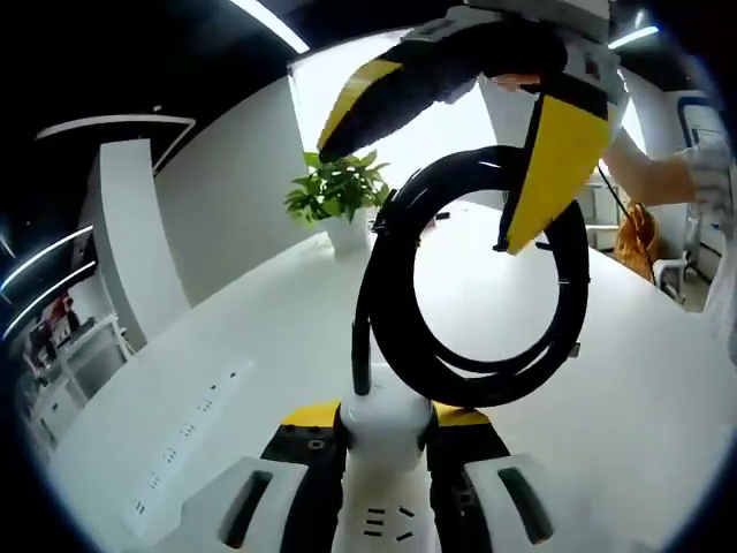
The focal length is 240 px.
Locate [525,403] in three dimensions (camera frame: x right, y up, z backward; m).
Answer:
(0.110, -0.086, -0.145)

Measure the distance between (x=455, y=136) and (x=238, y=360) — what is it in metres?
2.295

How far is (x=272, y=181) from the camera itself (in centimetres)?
206.5

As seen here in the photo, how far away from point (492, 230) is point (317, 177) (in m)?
0.556

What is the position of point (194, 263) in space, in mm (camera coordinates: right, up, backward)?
(-2273, 318, -2336)

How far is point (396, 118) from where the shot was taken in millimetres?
72

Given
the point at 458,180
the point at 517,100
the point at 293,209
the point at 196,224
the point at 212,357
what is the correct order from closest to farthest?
the point at 458,180 < the point at 212,357 < the point at 293,209 < the point at 517,100 < the point at 196,224

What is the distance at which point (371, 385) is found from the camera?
10.2 cm

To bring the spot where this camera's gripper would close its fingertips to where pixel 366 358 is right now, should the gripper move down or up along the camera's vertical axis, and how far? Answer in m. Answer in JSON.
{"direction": "up", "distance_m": 0.023}

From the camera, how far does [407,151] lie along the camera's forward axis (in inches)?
75.13

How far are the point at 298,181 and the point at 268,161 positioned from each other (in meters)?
1.770

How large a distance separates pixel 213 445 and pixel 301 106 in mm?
2616

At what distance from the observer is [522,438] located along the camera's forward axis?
0.120 metres

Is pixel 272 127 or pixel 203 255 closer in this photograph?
pixel 272 127

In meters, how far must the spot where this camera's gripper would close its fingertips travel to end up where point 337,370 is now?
0.123

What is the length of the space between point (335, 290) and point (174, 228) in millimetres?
3030

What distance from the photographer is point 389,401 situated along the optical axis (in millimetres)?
94

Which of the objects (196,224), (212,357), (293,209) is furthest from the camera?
(196,224)

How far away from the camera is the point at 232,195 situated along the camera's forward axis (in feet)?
6.915

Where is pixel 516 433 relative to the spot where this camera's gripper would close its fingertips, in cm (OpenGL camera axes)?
(9.6, -4.8, -0.1)

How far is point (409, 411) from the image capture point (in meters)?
0.088

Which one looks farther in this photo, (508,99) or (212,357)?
(508,99)

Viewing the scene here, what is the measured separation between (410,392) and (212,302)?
0.771 m

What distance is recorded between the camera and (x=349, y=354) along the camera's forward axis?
261mm

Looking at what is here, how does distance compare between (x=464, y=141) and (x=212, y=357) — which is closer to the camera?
(x=212, y=357)

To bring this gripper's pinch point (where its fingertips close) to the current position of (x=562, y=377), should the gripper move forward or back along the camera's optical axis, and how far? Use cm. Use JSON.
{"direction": "forward", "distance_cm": 2.6}

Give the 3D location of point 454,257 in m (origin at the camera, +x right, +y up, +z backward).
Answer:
(0.152, 0.064, -0.477)
